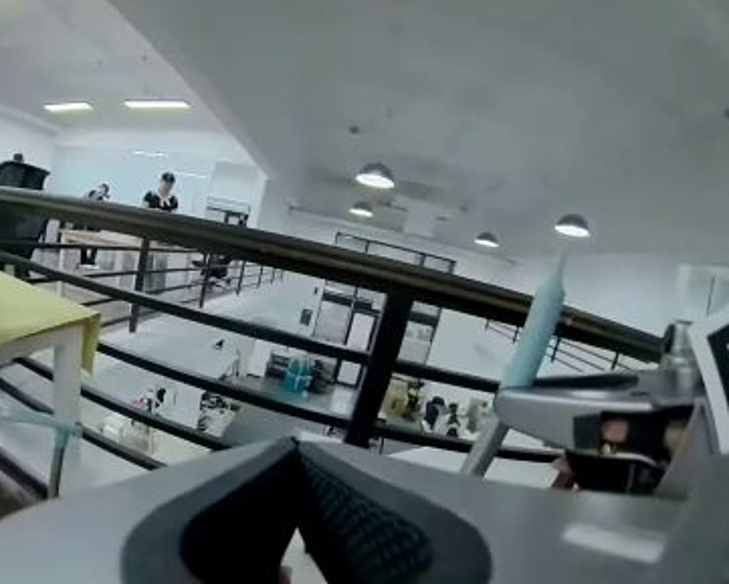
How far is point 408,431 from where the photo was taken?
772mm

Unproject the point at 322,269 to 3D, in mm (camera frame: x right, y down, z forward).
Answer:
(-94, -50, 679)

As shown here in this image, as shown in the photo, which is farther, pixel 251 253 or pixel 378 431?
pixel 378 431

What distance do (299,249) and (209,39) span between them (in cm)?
209.2

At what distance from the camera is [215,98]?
2162 millimetres

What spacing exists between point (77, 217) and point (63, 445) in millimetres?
659

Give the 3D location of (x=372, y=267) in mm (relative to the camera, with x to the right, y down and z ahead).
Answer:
(19, -54, 682)

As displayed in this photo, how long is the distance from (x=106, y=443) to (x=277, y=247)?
860mm

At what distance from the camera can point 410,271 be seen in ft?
2.268

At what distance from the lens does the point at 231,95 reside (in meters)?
2.270

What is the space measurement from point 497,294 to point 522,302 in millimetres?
70

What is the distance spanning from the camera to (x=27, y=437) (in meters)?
0.626

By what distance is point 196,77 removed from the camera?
1.812 metres

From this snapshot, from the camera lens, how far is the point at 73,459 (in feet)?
1.705

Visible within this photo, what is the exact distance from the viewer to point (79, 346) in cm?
51.2

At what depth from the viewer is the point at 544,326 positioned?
198mm

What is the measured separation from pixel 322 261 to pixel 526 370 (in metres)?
0.527

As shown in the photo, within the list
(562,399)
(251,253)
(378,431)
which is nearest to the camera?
(562,399)

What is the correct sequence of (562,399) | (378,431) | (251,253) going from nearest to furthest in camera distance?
(562,399) < (251,253) < (378,431)

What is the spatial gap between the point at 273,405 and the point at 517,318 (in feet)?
2.085

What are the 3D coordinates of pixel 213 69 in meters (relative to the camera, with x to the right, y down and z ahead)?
(-1.084, -1.757, 1.835)
